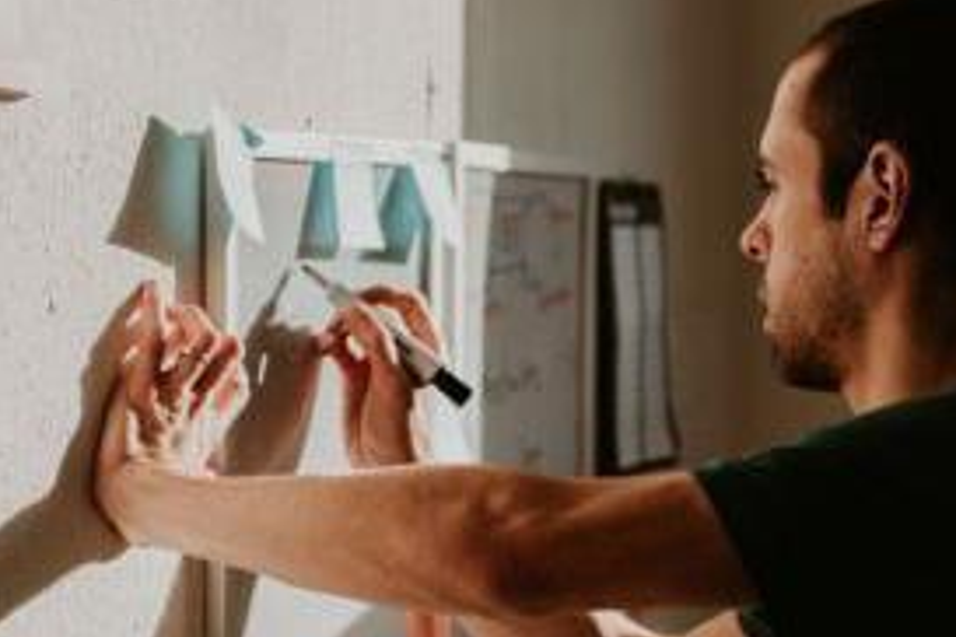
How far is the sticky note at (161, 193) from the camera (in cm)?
132.3
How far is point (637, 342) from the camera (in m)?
2.240
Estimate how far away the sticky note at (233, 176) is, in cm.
135.9
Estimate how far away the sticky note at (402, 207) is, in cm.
163.0
